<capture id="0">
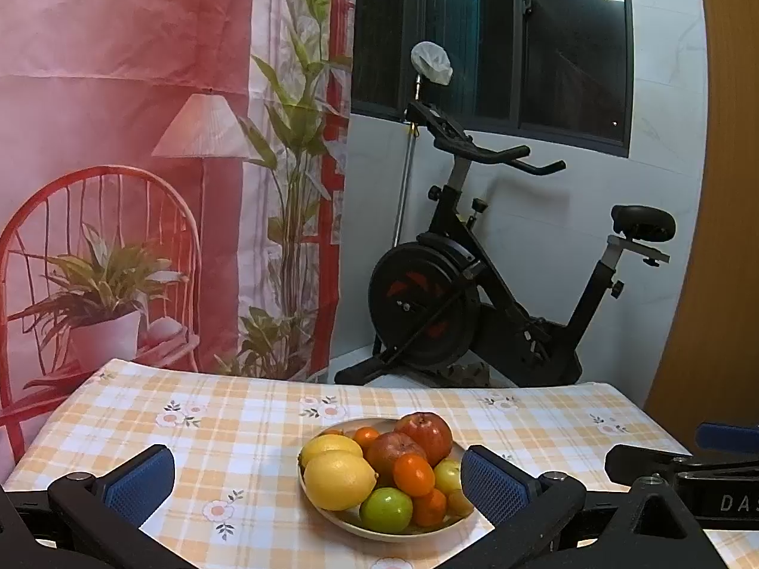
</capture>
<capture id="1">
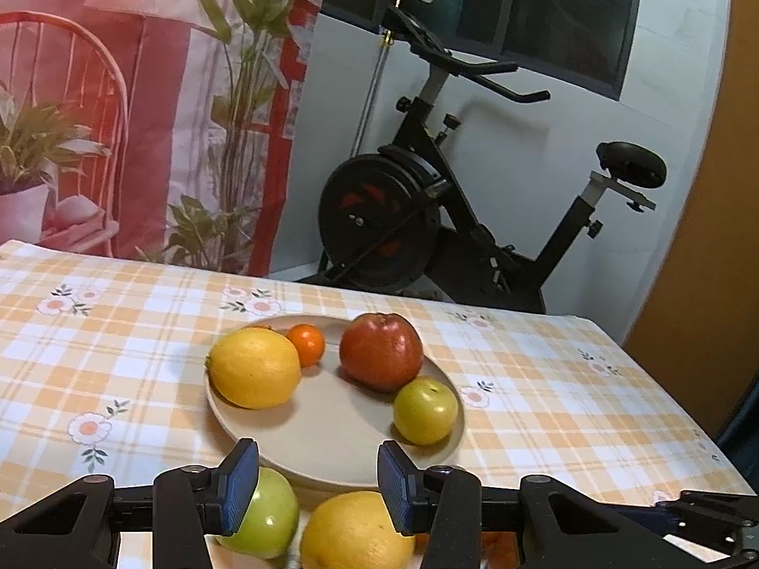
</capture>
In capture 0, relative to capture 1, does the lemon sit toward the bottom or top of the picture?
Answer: Bottom
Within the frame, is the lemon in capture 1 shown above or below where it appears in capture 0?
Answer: Above
